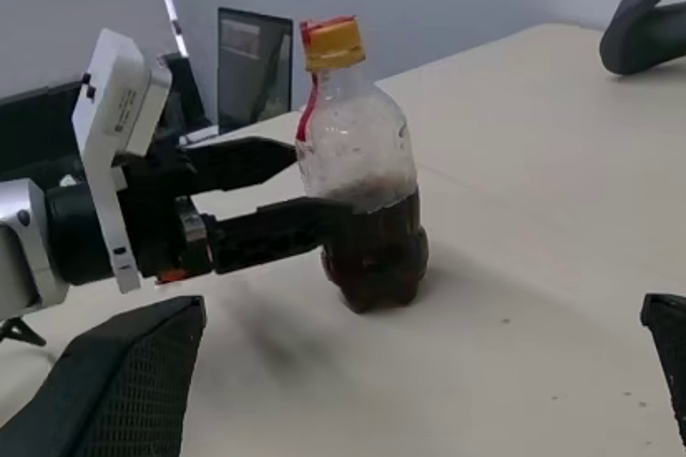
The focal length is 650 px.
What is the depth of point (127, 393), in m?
0.07
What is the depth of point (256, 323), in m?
0.39
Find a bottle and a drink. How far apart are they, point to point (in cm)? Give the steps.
Bottle: at (354, 138), depth ≈ 32.7 cm
Drink: at (376, 261), depth ≈ 35.2 cm
Difference in the image plane ≈ 6.3 cm
Depth difference = 35.2 - 32.7 = 2.5 cm
Distance = √(difference in the image plane² + depth difference²) = √(6.3² + 2.5²) = 6.8 cm
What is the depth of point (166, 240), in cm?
29.8
